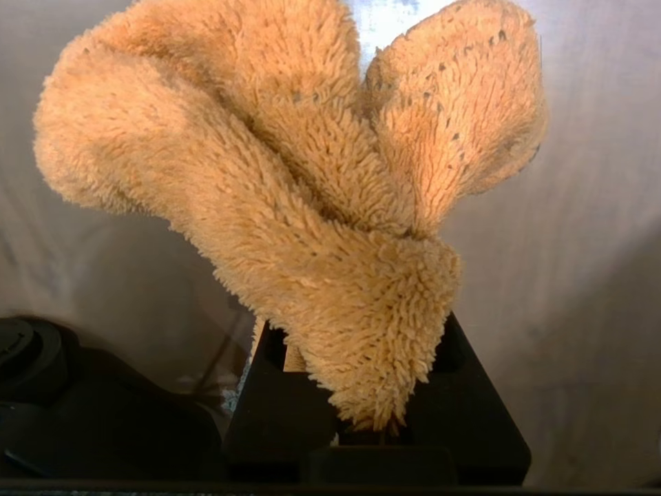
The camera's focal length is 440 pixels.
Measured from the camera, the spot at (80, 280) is 0.47 m away.
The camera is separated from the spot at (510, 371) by 0.53 m.
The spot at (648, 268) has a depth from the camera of 0.48 m.
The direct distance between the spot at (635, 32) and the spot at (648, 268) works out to 0.24 m.
